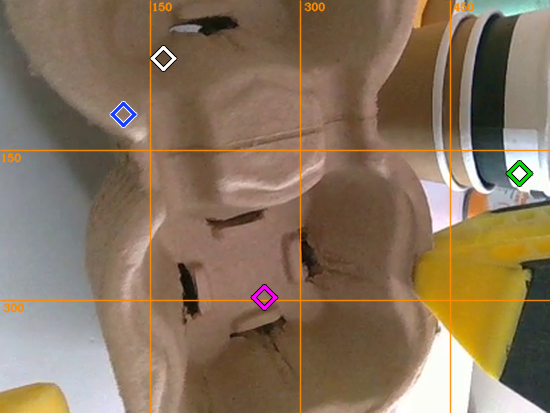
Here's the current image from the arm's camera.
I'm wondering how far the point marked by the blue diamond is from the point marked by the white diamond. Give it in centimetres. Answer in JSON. {"value_cm": 2}
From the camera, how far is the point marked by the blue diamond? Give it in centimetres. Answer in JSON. {"value_cm": 11}
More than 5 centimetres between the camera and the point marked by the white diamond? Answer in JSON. {"value": true}
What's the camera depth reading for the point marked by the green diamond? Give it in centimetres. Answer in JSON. {"value_cm": 23}
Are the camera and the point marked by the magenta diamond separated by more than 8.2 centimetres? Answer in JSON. {"value": true}
